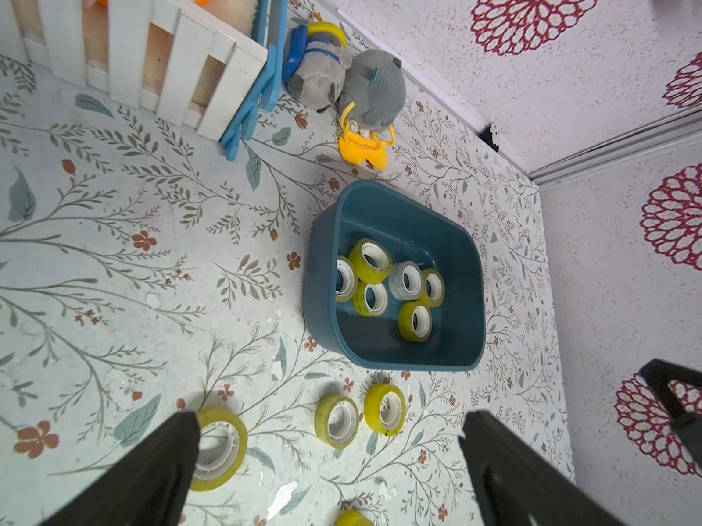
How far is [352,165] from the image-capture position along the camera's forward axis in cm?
37.9

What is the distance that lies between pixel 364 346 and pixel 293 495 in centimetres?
14.8

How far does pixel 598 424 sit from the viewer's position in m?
0.68

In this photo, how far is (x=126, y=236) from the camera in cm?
21.4

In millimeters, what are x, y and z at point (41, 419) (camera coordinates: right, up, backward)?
(-188, -89, -172)

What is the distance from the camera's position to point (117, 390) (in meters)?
0.20

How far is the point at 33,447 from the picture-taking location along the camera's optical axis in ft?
0.55

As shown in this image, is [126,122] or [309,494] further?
[309,494]

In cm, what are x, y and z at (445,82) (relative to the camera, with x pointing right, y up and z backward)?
(17.7, 31.9, -55.9)

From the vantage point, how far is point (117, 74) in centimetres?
19.9

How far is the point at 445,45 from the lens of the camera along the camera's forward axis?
19.46 inches

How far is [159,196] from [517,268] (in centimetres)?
66.2

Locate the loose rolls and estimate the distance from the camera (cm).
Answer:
(217, 449), 22.5 cm

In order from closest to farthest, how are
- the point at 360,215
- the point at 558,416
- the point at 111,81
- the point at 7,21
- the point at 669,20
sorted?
the point at 7,21 → the point at 111,81 → the point at 360,215 → the point at 669,20 → the point at 558,416

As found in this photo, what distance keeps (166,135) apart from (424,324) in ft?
1.13

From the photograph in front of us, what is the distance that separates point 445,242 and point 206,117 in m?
0.32

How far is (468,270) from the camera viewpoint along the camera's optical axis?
0.42 m

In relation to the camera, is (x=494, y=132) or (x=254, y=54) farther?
(x=494, y=132)
